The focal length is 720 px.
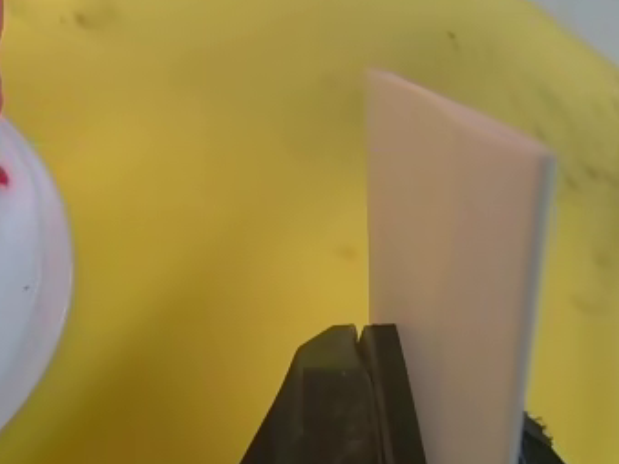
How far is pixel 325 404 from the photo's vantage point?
68 millimetres

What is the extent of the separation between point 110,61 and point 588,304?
0.17 m

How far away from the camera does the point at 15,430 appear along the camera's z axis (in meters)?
0.14

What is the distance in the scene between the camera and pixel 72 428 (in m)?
0.14

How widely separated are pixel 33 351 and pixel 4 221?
0.03 meters

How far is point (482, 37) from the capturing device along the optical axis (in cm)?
34.3

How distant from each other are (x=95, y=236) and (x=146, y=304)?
2.1 cm

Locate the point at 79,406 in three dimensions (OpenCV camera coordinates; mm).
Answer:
(-46, 35, 143)

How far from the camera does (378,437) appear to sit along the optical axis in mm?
65

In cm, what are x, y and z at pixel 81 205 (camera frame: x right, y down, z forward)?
(-5.5, -0.6, 17.5)

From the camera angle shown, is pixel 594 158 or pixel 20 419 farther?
pixel 594 158

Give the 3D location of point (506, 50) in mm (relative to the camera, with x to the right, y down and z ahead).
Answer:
(93, -85, 345)

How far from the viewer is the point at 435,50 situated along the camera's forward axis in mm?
314

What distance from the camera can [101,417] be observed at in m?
0.14

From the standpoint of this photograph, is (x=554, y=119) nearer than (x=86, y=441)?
No

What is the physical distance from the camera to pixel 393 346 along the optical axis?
78 millimetres

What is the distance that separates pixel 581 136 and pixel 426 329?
0.923ft

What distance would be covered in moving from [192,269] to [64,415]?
49mm

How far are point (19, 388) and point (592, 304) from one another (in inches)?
7.42

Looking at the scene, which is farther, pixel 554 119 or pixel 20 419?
pixel 554 119

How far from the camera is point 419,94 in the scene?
2.87 inches
